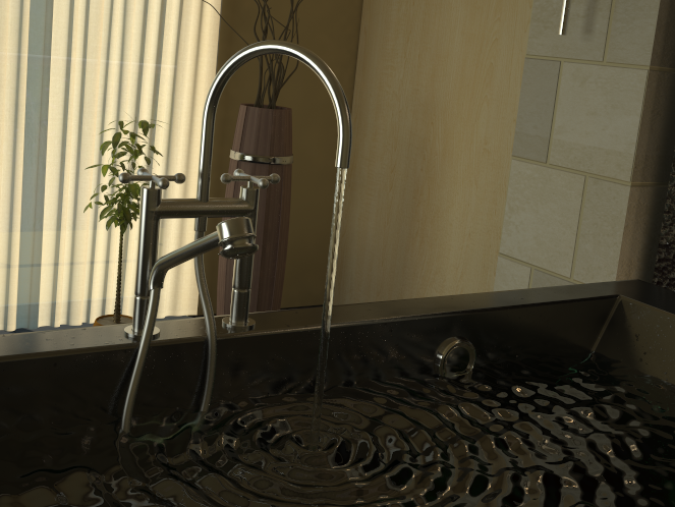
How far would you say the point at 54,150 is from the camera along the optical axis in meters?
3.38

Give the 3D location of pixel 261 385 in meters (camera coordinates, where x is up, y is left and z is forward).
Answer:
(-0.21, 0.12, 1.47)

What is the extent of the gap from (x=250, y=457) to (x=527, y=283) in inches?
64.1

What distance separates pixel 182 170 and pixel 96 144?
1.24ft

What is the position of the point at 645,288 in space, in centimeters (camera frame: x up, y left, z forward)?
(-8, -68, 200)

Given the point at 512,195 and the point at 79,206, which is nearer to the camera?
the point at 512,195

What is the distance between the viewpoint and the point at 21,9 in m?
3.18

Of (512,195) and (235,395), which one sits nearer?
(235,395)

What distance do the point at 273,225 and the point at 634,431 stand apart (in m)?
1.76

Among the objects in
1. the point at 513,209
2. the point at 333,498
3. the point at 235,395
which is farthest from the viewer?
the point at 513,209

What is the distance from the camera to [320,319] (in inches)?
60.7

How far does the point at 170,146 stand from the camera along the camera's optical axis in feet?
11.8

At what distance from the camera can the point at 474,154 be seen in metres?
3.39

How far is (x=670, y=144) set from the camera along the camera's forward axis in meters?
2.45

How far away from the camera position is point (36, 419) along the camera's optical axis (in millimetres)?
1281

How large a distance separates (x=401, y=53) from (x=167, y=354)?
263cm

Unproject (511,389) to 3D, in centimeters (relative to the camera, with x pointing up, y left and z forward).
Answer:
(-24, -31, 163)

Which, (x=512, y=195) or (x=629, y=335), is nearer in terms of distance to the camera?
(x=629, y=335)

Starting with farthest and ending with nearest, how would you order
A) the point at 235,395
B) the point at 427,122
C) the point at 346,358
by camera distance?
1. the point at 427,122
2. the point at 346,358
3. the point at 235,395

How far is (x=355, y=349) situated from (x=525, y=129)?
138cm

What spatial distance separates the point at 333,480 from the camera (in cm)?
124

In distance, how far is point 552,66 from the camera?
2.61 m

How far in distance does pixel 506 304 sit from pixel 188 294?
7.51ft
